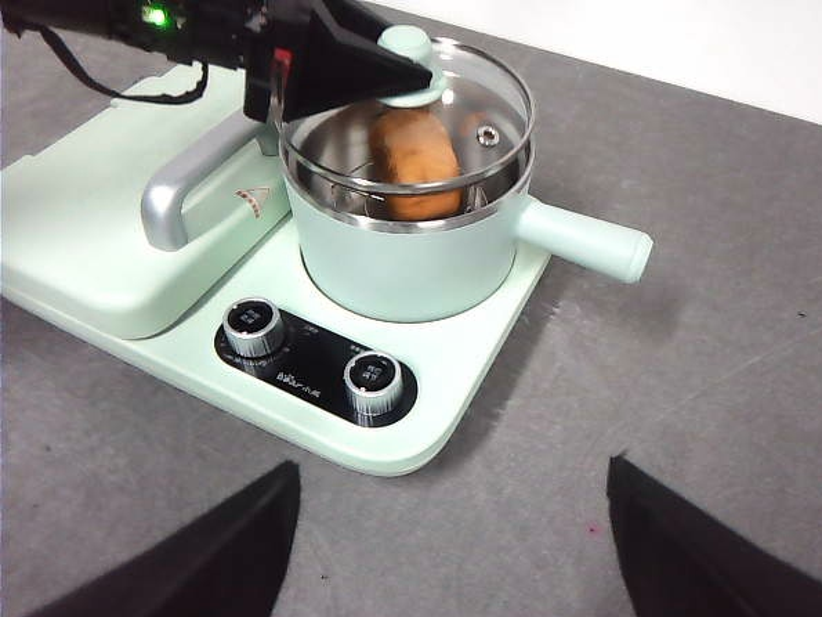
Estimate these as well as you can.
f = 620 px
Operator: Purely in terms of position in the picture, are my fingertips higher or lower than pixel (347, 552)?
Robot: higher
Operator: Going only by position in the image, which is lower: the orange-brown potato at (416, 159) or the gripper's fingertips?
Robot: the gripper's fingertips
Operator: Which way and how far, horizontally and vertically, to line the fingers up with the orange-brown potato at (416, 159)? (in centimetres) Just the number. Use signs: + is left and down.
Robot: (2.2, -3.3)
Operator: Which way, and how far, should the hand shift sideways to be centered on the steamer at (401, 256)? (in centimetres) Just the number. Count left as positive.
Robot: 3.0
